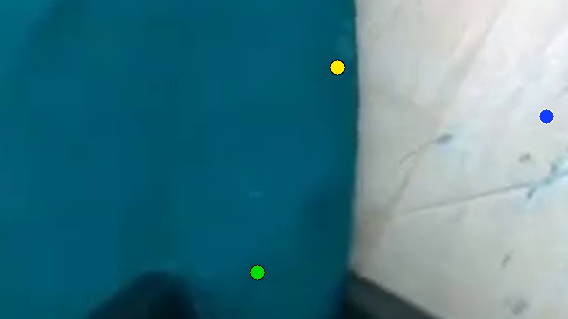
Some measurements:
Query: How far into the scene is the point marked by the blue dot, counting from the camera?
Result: about 99 millimeters
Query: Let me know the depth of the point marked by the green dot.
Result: about 101 millimeters
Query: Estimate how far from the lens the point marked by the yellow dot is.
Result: about 105 millimeters
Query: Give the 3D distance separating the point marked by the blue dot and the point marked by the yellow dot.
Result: about 32 millimeters
